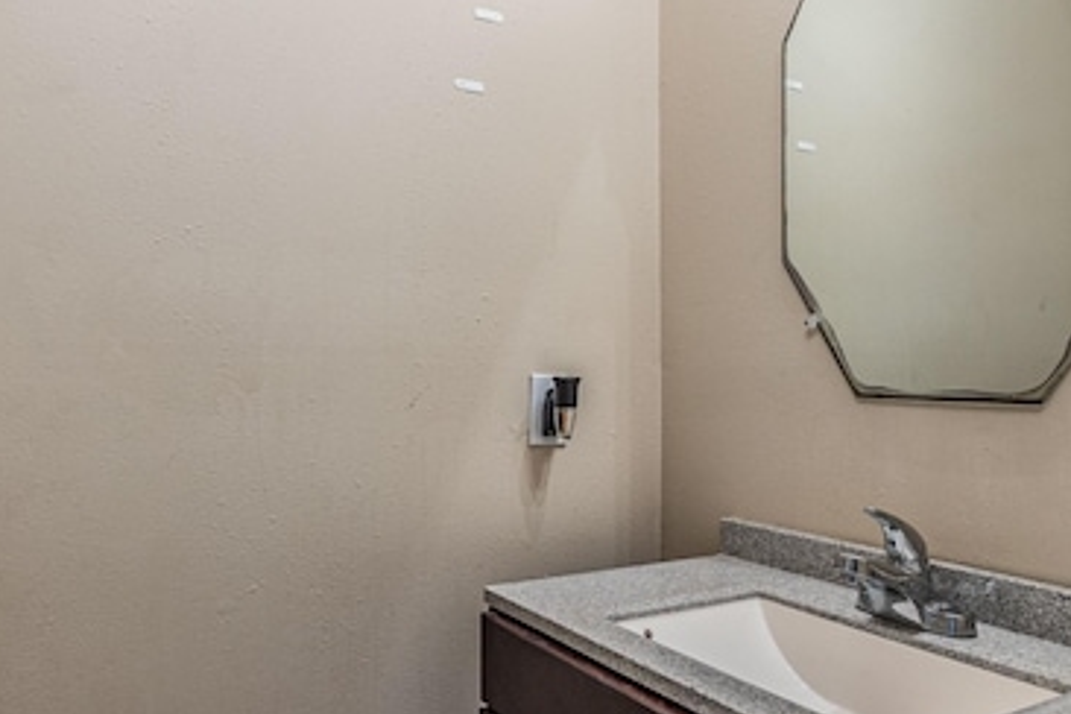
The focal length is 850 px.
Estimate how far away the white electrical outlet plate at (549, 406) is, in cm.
158.5
